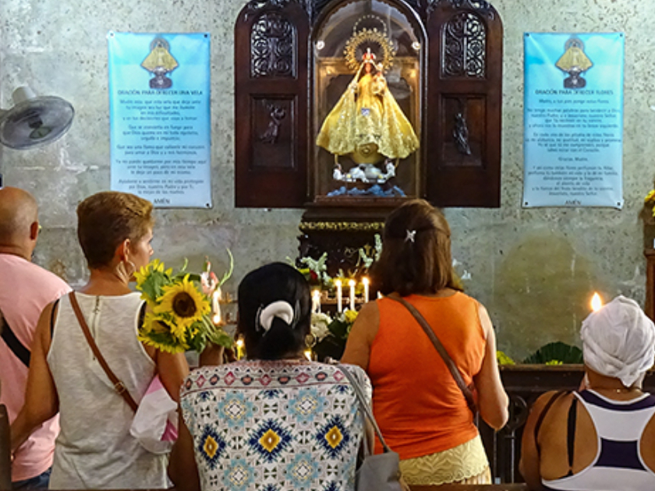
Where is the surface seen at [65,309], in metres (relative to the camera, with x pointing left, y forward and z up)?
(0.78, 2.61, -0.19)

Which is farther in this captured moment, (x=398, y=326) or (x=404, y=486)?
(x=398, y=326)

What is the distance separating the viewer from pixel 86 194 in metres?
7.79

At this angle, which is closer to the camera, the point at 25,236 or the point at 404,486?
the point at 404,486

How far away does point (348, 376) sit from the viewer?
2080 mm

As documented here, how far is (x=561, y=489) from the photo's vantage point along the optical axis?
241cm

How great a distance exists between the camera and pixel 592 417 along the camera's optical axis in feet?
7.80

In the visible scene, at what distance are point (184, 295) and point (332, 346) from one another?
4.68 ft

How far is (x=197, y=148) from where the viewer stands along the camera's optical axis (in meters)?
7.75

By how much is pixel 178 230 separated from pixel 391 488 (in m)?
6.00

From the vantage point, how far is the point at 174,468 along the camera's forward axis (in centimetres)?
222

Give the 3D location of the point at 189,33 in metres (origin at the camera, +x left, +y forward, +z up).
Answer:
(1.21, 7.70, 1.86)

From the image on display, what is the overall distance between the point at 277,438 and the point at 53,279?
132 cm

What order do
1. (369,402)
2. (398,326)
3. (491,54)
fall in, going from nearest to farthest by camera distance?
(369,402) < (398,326) < (491,54)

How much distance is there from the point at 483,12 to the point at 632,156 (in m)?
1.89

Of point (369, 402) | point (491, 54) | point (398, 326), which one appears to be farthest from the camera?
point (491, 54)

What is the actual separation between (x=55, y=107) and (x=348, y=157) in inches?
94.0

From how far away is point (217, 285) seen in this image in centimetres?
445

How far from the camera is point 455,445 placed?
8.85 feet

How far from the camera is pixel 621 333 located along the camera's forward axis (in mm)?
2371

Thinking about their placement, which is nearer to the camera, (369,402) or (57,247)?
(369,402)

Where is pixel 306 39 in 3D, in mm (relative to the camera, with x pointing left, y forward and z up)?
(173, 7093, 1674)

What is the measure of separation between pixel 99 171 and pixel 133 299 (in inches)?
213
